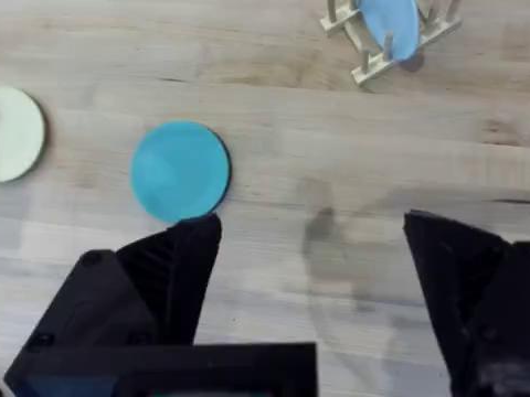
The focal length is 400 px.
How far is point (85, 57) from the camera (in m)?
0.483
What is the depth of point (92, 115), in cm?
47.7
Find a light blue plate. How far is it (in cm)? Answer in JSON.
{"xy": [180, 169], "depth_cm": 45.6}
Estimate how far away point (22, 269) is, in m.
0.476
